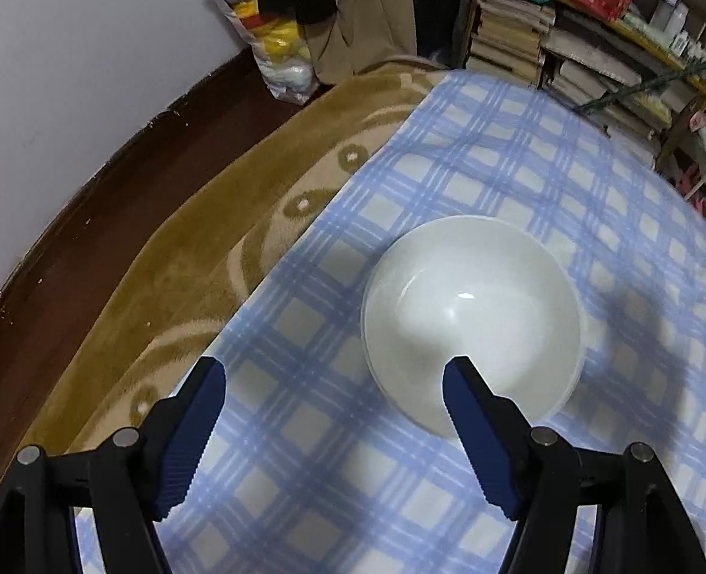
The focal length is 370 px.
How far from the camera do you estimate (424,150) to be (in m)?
0.33

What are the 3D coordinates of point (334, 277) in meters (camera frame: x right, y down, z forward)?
(-0.014, -0.007, 0.276)

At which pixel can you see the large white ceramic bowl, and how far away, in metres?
(470, 312), 0.256 metres

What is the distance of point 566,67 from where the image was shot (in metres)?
0.72

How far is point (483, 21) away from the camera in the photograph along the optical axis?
0.71m

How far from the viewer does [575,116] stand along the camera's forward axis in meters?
0.37

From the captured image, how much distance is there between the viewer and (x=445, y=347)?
249 mm

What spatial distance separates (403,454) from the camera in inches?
8.75

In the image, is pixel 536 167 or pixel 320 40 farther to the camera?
pixel 320 40

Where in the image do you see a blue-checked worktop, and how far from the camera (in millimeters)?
[489, 188], 299 millimeters

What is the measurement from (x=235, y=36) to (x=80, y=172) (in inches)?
22.95

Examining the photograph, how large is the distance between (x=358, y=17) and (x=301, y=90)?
0.27m

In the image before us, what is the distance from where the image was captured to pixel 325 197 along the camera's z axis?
31.2cm

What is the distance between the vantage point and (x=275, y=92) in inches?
37.39

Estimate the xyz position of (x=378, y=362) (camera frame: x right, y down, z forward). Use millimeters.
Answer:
(14, 40, 194)

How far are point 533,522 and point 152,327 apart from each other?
372mm

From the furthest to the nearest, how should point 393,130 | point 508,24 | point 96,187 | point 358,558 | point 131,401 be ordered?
point 96,187 → point 508,24 → point 393,130 → point 131,401 → point 358,558

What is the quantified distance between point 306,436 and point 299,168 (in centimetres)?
27.4

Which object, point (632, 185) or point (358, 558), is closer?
point (358, 558)
